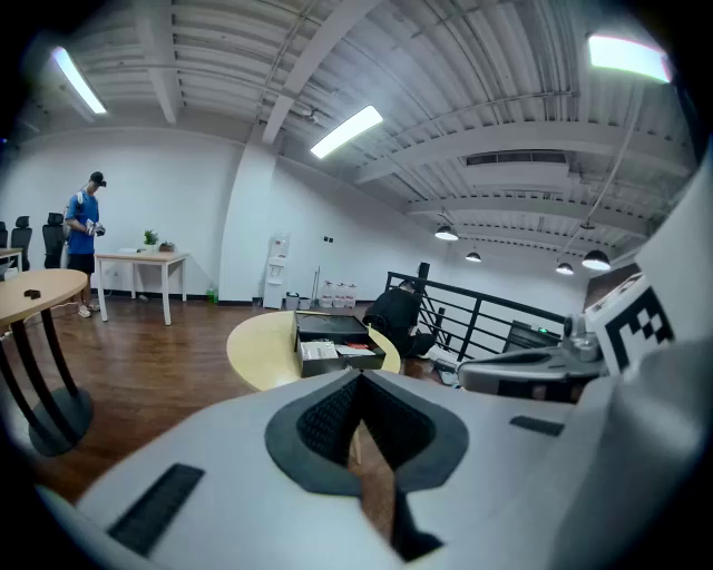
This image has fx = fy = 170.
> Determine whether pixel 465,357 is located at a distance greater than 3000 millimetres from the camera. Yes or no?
No
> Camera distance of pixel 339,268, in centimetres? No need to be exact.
Around 366 centimetres
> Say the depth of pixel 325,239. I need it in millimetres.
Around 3339 millimetres
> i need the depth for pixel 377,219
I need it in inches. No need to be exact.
Around 155 inches
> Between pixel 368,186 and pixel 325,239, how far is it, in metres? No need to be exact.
Around 1.63 metres
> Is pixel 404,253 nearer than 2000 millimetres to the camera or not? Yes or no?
No
